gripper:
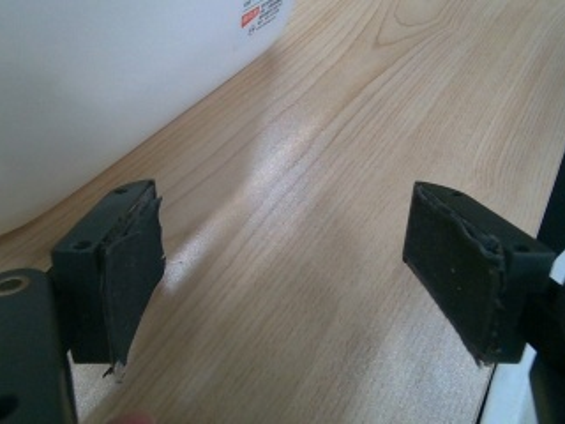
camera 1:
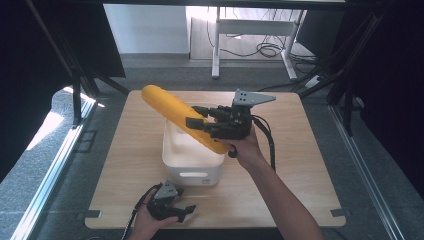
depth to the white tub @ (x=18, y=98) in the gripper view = 0.08 m.
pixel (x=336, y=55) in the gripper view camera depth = 0.19 m.
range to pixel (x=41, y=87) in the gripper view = 0.08 m.
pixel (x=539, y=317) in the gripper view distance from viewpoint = 0.07 m.
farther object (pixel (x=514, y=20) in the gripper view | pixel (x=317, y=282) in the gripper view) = Pixel (x=514, y=20) in the gripper view.
